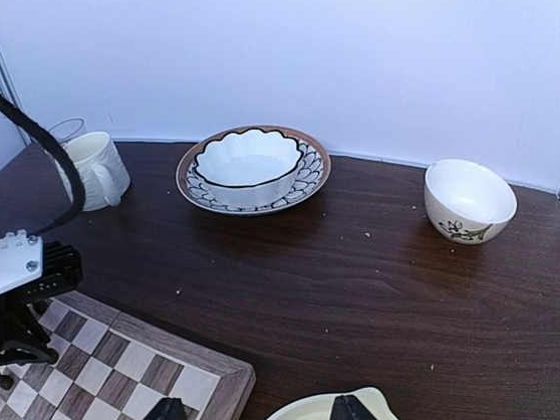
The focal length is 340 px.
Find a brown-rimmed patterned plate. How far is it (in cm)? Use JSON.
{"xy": [313, 174], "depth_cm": 42.4}
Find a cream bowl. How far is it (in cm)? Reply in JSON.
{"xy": [472, 204], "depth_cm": 37.1}
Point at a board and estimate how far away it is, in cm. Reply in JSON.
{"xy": [65, 415], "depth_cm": 23.6}
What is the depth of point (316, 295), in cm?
33.6
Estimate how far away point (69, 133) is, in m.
0.501
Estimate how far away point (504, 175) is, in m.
0.455
